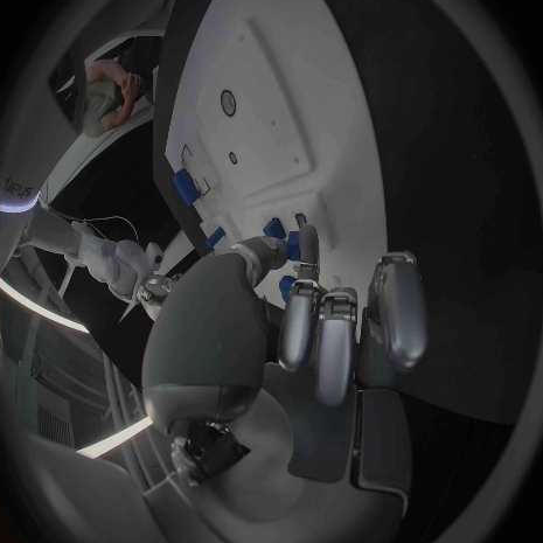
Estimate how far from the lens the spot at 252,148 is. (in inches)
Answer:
It's about 5.3 in away.
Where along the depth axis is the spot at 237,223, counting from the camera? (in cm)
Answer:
Maybe 25.8 cm.
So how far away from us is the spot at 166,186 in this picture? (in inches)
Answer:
Somewhere near 17.5 in.
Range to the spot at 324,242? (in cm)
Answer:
It's about 14.7 cm away.
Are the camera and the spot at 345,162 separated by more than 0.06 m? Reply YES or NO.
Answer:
YES
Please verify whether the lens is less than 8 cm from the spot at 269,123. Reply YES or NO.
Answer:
NO
